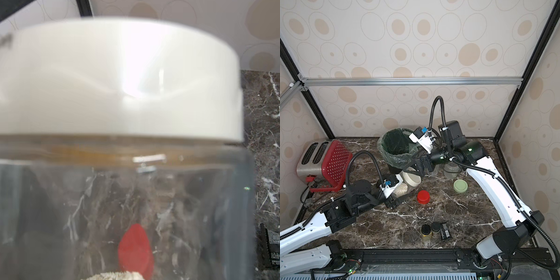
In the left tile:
The z-distance from the camera to the jar seen at <108, 208> is 62 millimetres.
Of point <271, 147> and point <149, 218>, the camera is farther from point <271, 147>.
The Euclidean distance from point <167, 7> to the jar seen at <108, 208> measures 718 millimetres.
For point <167, 7> versus point <156, 211>, closer to the camera is point <156, 211>.
In camera coordinates, point <141, 224> has a depth of 64 millimetres.
Between point <271, 139> and point <120, 210>, the nearer to the camera turns out to be point <120, 210>.
Going straight from point <271, 147> to point <149, 218> covers 456 millimetres.
The straight-line distance between point <141, 224> and point <271, 139> is 471 millimetres.
